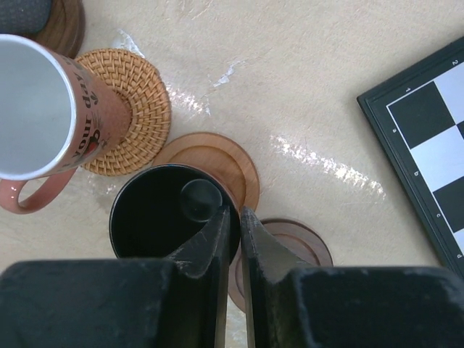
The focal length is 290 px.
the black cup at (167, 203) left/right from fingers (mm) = left by 48
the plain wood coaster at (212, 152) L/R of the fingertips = left
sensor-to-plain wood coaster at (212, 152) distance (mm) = 222
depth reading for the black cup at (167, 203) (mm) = 199
